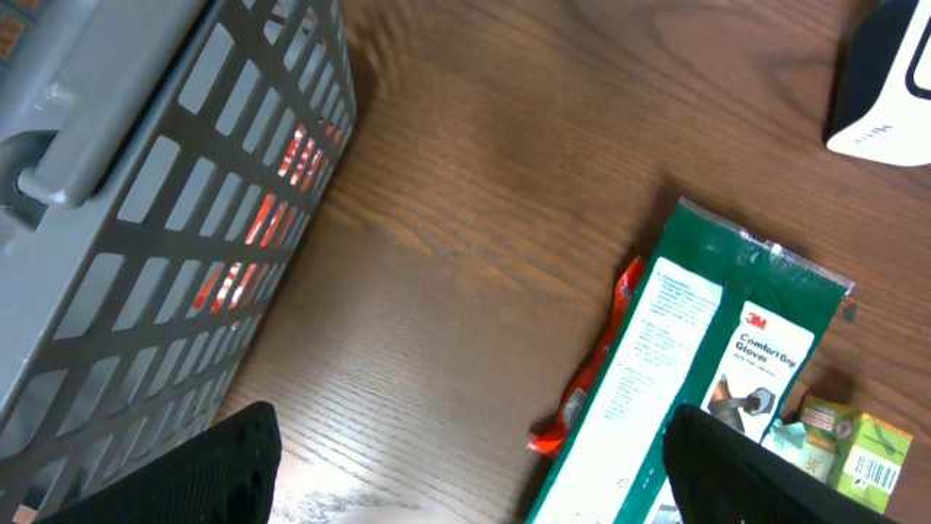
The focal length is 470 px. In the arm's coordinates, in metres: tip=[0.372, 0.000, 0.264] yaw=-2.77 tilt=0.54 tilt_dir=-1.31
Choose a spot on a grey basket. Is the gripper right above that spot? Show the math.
Grey basket: pixel (140, 358)
Spot straight below the gripper: (442, 335)
Gap right in the image ~ -0.116 m
Gap up in the image ~ 0.002 m
Image right, in the arm's axes = (cos(yaw), sin(yaw)) = (cos(-2.77), sin(-2.77)) = (-0.932, -0.363)
Image up, in the arm's axes = (-sin(yaw), cos(yaw)) = (0.363, -0.932)
Move = gap right * image right + gap up * image up = -0.116 * (-0.932, -0.363) + 0.002 * (0.363, -0.932) = (0.109, 0.040) m
New position = tip + move = (0.372, 0.000) + (0.109, 0.040) = (0.481, 0.040) m
Length of the move = sqrt(0.109**2 + 0.040**2) = 0.116 m
Lined up (within 0.02 m)? 0.116 >= 0.02, so no
